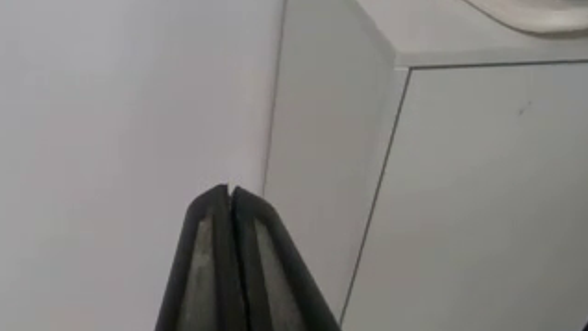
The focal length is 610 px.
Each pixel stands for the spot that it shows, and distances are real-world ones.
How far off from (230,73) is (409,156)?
0.868ft

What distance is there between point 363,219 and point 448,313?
0.14 metres

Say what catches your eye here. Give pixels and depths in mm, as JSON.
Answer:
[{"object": "cabinet", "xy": [479, 245], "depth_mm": 423}]

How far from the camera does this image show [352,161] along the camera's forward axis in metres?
0.39

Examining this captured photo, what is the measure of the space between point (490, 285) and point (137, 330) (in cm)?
46.3

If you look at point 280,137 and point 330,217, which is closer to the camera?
point 330,217

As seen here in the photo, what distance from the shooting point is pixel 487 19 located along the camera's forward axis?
35.3 centimetres

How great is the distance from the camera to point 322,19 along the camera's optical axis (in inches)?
17.24

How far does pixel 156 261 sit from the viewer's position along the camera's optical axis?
0.68 meters

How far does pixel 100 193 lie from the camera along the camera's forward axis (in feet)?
2.02

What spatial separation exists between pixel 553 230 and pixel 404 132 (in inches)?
6.10

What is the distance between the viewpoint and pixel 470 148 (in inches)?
14.47

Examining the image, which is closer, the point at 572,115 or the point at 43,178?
the point at 572,115

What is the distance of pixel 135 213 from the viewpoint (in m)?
0.64

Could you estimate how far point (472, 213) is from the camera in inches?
15.79

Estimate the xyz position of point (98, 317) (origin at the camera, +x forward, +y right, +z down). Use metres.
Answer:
(0.715, -0.244, 0.189)

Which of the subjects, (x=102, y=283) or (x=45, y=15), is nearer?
(x=45, y=15)

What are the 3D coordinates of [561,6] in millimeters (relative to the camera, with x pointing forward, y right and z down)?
(337, 129, -77)
